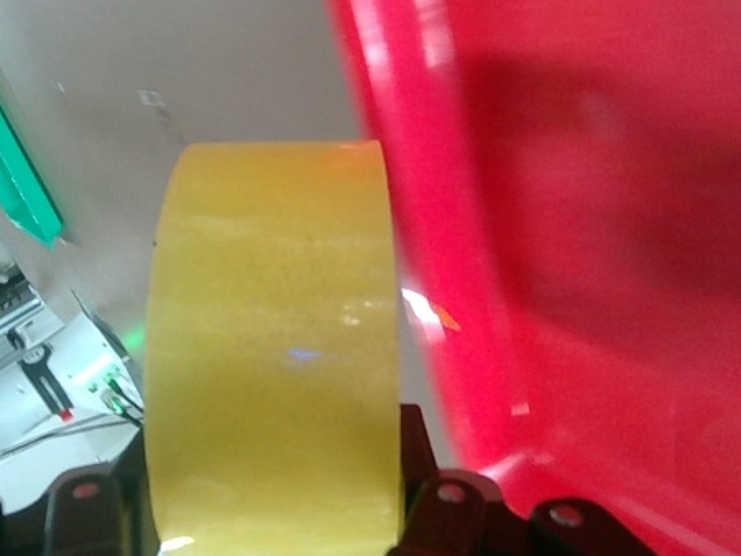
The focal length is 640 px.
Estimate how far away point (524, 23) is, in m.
0.204
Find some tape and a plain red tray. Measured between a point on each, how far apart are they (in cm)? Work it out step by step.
Tape: pixel (270, 349), depth ≈ 12.0 cm
Plain red tray: pixel (595, 5), depth ≈ 18.4 cm
Offset across the image ≈ 12.3 cm
Depth offset = 18.4 − 12.0 = 6.4 cm
Total distance = √(offset across the image² + depth offset²) = √(12.3² + 6.4²) = 13.9 cm
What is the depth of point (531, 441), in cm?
32.1
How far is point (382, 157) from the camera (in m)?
0.146
